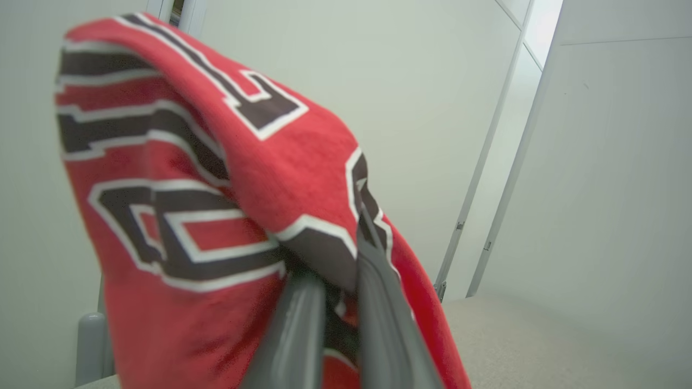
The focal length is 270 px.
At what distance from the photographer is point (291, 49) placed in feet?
1.733

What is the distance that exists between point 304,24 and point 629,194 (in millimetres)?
945

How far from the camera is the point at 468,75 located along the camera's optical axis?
0.921 metres

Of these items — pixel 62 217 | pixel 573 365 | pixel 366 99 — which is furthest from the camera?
pixel 366 99

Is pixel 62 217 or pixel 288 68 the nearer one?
pixel 62 217

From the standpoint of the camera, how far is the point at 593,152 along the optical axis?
2.497 ft

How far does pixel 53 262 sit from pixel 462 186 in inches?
47.65

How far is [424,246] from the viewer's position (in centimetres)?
106.6

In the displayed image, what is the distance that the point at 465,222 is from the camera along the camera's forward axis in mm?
1174

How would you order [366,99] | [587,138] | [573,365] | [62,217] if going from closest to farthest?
1. [62,217]
2. [573,365]
3. [366,99]
4. [587,138]

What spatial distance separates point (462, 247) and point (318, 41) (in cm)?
106.0

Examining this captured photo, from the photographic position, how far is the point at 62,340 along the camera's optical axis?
0.419 meters

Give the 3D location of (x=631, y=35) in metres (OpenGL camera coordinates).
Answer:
(0.814, 0.453, -0.699)

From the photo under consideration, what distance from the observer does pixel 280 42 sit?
1.678ft

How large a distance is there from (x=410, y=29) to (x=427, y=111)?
24.4 cm

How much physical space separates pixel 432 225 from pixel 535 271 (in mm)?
364

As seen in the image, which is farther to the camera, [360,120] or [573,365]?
[360,120]

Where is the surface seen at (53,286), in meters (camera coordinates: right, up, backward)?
(-0.470, -0.147, -0.395)

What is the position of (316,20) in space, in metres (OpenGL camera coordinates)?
(-0.063, 0.360, -0.538)

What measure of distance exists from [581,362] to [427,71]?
76.3 cm

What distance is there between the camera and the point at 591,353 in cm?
48.0

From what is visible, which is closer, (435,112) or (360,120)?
(360,120)

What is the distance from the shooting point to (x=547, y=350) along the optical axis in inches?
18.09
